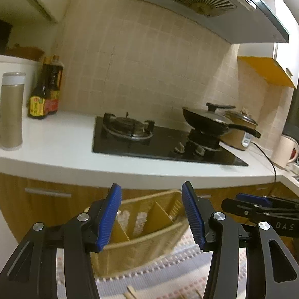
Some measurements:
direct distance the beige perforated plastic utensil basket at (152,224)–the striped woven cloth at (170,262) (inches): 4.4
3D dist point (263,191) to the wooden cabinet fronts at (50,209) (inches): 39.8
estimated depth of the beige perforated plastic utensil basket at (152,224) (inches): 11.4
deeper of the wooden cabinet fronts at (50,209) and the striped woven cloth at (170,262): wooden cabinet fronts
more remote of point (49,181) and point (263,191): point (263,191)
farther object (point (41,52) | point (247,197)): point (41,52)
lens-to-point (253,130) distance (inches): 20.4
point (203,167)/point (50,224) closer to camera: point (50,224)
